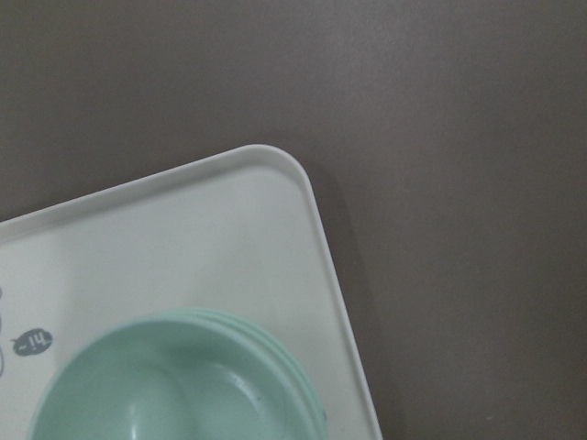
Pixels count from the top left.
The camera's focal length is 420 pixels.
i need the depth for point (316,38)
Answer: around 271 mm
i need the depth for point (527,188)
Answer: around 251 mm
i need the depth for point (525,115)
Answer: around 254 mm
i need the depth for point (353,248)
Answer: around 260 mm
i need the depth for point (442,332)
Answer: around 251 mm
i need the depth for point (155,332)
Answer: around 209 mm
